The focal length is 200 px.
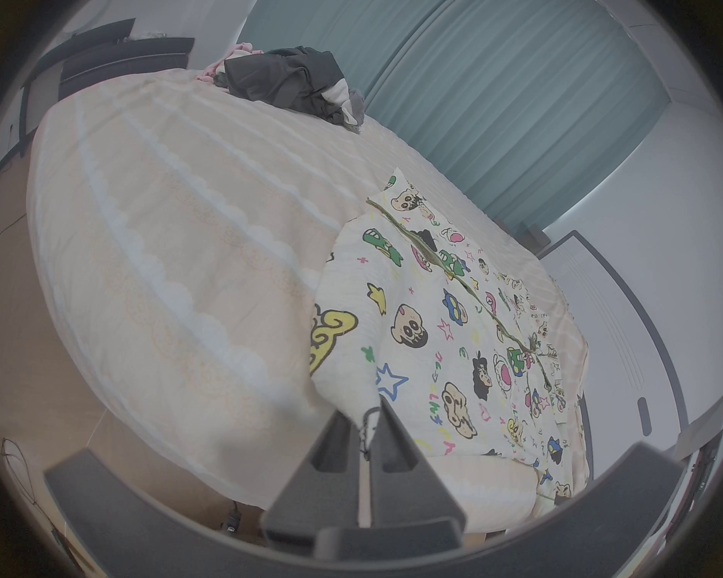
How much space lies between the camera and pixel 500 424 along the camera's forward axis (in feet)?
0.53

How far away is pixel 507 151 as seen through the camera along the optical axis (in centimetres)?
105.9

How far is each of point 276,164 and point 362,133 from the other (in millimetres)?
536

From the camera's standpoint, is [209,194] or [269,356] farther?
[209,194]

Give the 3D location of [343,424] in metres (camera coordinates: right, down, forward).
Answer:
(-0.007, 0.050, 0.064)

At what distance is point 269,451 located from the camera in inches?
3.24

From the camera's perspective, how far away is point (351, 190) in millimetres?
270

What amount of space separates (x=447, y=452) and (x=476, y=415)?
0.06 m

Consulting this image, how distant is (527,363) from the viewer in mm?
275

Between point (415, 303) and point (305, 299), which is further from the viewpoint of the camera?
point (415, 303)

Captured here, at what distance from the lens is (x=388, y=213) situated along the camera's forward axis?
0.28 meters

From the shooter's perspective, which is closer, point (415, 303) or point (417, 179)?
point (415, 303)

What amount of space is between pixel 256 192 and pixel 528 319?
0.61 meters

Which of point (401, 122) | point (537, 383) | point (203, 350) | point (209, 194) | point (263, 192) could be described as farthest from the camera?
point (401, 122)

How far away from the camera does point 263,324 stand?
116 millimetres

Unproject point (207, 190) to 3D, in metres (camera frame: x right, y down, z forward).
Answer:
(-0.139, -0.089, 0.141)

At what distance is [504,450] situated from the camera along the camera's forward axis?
142mm

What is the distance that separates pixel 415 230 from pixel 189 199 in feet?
0.90

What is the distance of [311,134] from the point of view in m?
0.34

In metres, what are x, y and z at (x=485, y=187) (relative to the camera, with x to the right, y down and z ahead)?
(0.967, -0.800, 1.296)

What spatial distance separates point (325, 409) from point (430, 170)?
1070mm

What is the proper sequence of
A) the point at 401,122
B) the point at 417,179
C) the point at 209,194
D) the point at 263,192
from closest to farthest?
the point at 209,194 < the point at 263,192 < the point at 417,179 < the point at 401,122

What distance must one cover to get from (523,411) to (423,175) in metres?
0.75
